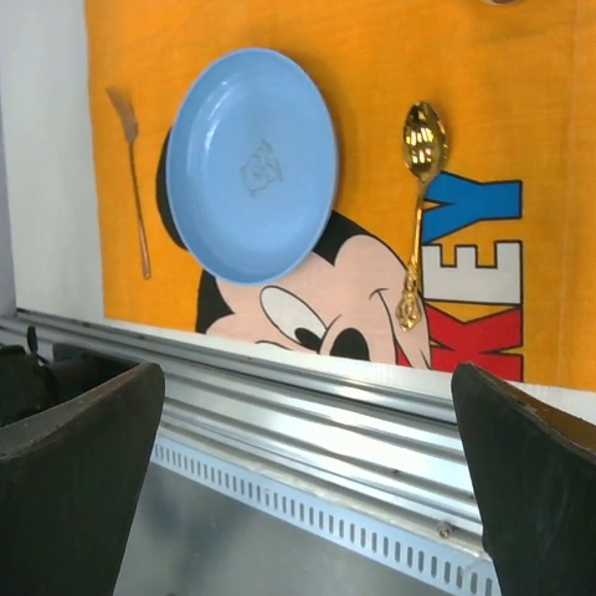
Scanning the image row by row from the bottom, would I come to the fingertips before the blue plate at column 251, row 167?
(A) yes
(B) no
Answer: A
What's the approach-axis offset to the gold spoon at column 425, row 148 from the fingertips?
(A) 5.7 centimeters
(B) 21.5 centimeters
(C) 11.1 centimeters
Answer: B
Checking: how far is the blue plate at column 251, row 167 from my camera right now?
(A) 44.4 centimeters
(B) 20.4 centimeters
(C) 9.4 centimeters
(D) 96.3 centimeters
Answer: A
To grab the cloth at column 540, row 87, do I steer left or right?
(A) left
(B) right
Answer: B
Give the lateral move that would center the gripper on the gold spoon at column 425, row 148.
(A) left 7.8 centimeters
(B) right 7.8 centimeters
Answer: B
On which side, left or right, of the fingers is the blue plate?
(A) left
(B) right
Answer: A
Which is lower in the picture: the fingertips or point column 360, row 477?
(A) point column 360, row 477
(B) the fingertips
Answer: A
